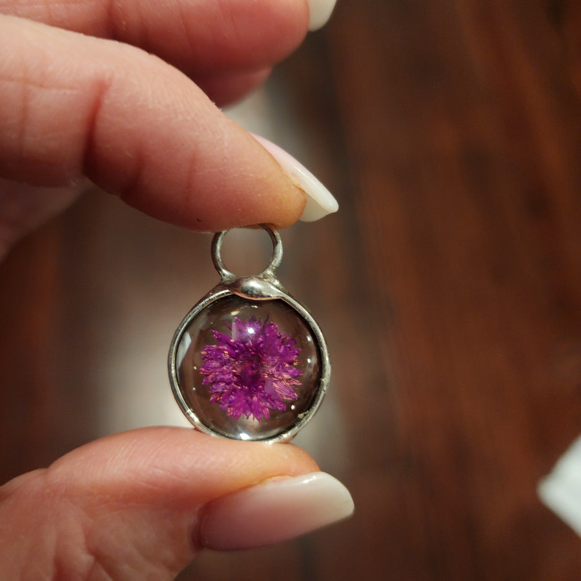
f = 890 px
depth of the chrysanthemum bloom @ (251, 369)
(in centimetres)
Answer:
10.5 centimetres
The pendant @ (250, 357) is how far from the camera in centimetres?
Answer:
10.5 centimetres
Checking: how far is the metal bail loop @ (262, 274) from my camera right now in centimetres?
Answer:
10.8 centimetres
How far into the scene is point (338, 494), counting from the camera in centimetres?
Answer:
10.2 centimetres
